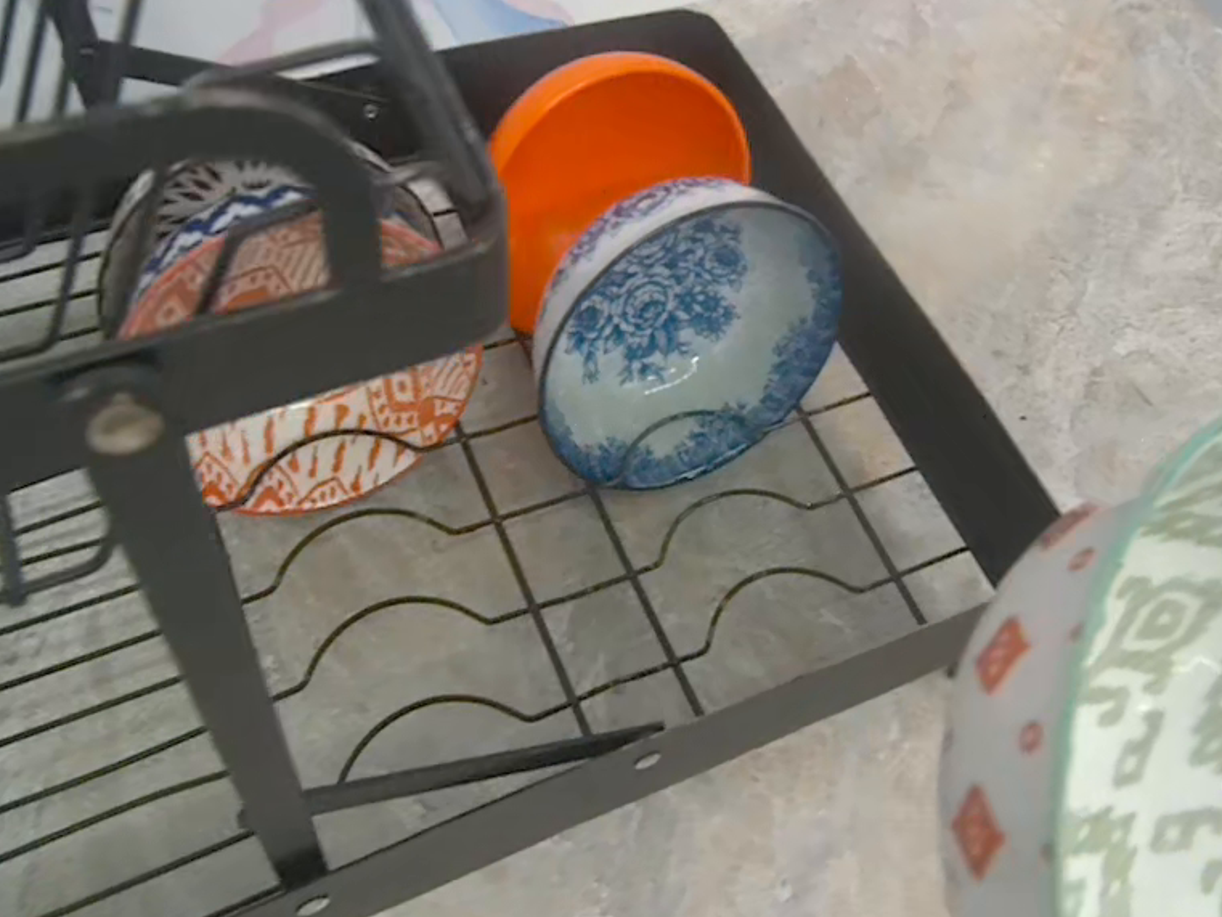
the blue-and-white floral bowl at (683, 339), width
Give it in m. Answer in a sentence.
For the blue-and-white floral bowl at (683, 339), the width is 0.116 meters.
Between the orange bowl at (619, 124) and the blue-and-white floral bowl at (683, 339), what's the distance, in m? Answer in a sentence.
The orange bowl at (619, 124) and the blue-and-white floral bowl at (683, 339) sit about 0.079 meters from each other.
distance from camera to the blue-and-white floral bowl at (683, 339), in m? Answer in a sentence.
The blue-and-white floral bowl at (683, 339) sits 0.418 meters from the camera.
